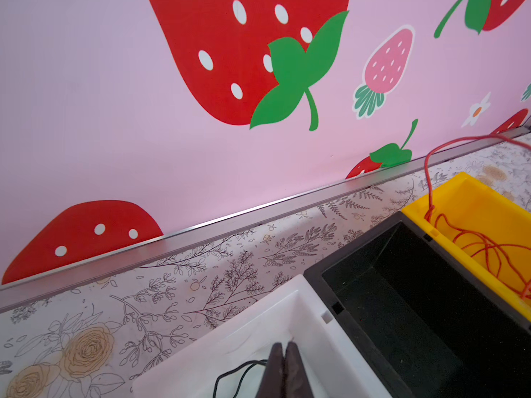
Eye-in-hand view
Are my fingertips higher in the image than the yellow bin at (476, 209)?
No.
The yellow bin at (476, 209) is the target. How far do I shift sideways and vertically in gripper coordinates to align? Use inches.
The gripper should go 9.0 inches to the right and 1.3 inches down.
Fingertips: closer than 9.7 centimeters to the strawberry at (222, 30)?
No
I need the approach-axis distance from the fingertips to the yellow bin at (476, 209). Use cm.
Roughly 19.1 centimeters ahead of the tips.
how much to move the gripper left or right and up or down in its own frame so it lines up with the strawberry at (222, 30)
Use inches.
Aligning the claw with the strawberry at (222, 30) in the tool frame takes 1.9 inches to the left and 5.0 inches up.
